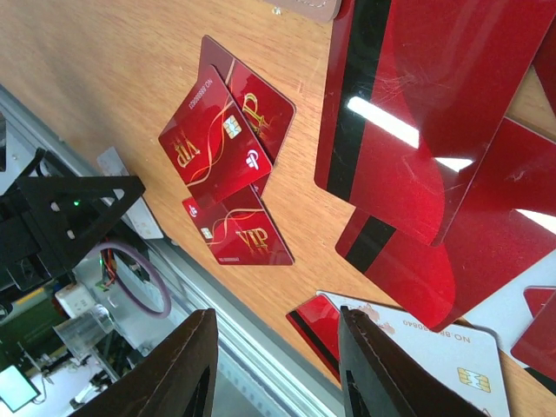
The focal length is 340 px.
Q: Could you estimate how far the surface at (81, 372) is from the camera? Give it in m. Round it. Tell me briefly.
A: From where the picture was taken, the surface at (81, 372) is about 2.88 meters away.
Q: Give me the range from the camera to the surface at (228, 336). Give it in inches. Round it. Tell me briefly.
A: The distance between the lens and the surface at (228, 336) is 12 inches.
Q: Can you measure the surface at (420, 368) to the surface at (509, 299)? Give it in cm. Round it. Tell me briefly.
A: The surface at (420, 368) and the surface at (509, 299) are 7 centimeters apart.
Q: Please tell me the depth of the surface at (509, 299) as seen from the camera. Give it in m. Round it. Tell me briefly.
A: In camera coordinates, the surface at (509, 299) has a depth of 0.11 meters.
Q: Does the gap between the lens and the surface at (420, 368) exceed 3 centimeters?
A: Yes.
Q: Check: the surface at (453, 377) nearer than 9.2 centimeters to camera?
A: No.
